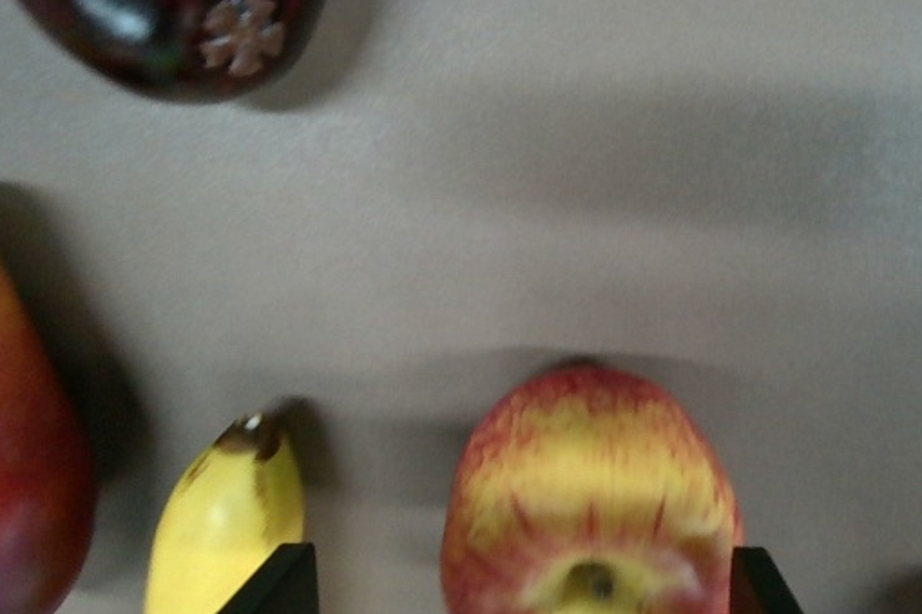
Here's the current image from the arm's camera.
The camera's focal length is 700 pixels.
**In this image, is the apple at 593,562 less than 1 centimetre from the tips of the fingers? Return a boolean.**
false

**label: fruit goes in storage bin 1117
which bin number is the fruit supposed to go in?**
bin 1117

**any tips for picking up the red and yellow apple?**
grip it gently around its sides so it doesn't get bruised or roll away.

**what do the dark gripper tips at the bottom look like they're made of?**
they look like black plastic or rubber.

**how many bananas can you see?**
just one

